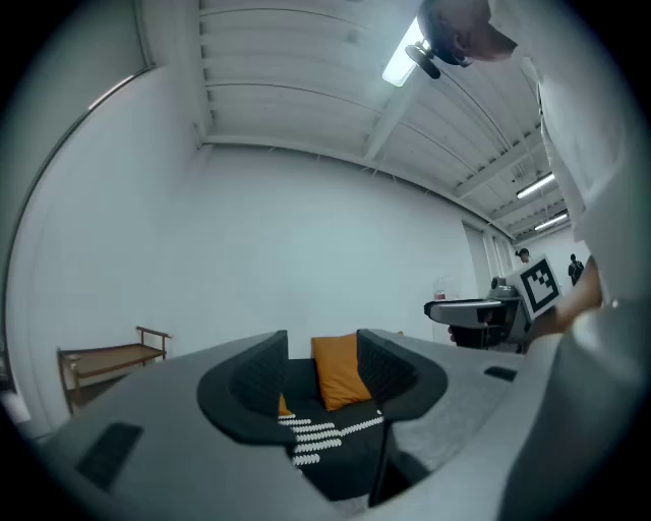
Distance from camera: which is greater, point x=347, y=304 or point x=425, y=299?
My answer is point x=425, y=299.
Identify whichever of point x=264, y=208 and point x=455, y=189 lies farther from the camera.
Point x=455, y=189 is deeper.
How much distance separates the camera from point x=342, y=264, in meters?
Depth: 1.39 m.
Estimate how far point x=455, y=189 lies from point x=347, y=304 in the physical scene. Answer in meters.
Approximately 2.85 m.
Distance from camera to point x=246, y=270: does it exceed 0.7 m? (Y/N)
Y
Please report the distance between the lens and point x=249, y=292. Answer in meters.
Somewhere near 1.11 m.
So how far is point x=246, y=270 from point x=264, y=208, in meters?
Straight line: 0.61 m.
